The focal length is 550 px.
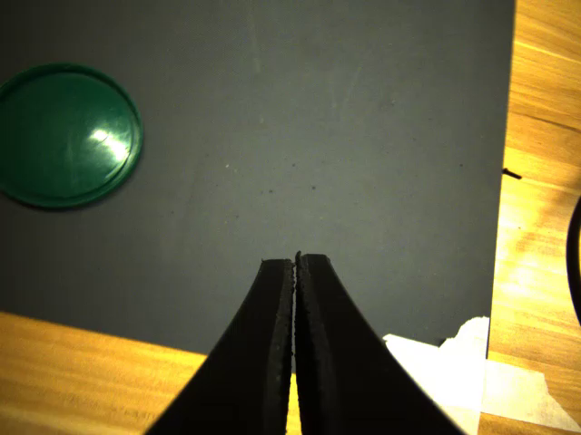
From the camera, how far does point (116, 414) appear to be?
0.928 ft

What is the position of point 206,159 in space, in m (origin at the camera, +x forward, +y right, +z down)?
(0.324, -0.050, -0.035)

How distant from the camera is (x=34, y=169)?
0.980 ft

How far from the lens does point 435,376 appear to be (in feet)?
1.02

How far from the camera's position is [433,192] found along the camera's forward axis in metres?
0.34

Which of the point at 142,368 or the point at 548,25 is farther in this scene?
the point at 548,25

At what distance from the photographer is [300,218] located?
324 mm

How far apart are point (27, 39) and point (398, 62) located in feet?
0.75

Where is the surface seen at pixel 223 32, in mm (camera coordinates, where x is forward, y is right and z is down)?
(352, -43, -119)

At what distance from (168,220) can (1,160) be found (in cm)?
9.2

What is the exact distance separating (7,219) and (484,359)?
274 millimetres

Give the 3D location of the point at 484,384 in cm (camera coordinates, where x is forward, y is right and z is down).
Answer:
(31.7, 11.0, 9.5)

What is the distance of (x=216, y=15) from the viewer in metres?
0.35

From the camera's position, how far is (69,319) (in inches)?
11.29

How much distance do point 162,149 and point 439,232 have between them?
0.569 feet

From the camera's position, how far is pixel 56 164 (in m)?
0.30

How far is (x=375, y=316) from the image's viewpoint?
1.030ft

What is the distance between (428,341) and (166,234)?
0.16 metres

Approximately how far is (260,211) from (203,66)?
9.9 centimetres
